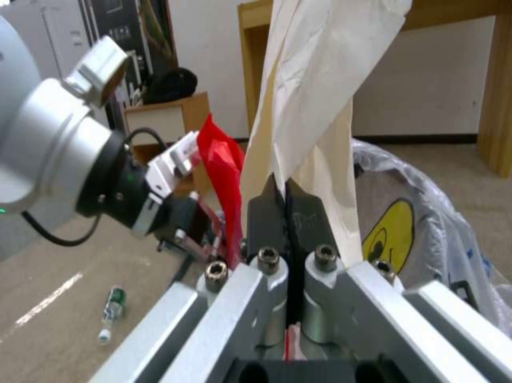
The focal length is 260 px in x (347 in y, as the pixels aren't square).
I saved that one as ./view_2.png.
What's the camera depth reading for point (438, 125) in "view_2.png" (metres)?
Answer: 1.74
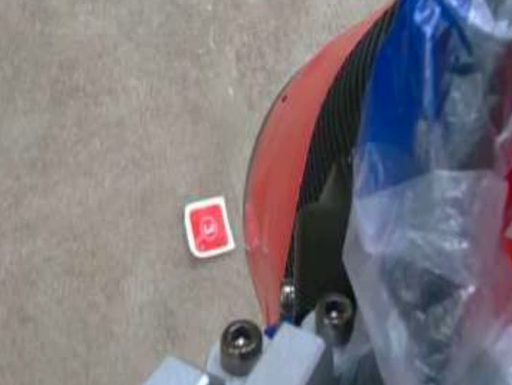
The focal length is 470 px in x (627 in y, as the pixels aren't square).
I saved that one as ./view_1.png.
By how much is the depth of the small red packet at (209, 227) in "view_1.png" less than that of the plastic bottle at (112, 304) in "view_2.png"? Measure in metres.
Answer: 0.28
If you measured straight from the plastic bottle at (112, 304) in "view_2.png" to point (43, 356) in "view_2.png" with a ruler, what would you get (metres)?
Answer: 0.21
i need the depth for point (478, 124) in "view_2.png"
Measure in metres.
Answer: 1.65
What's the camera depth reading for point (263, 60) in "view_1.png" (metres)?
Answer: 0.62
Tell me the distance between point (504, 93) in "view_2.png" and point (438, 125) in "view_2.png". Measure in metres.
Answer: 0.45
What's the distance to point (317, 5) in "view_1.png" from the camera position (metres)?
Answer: 0.68
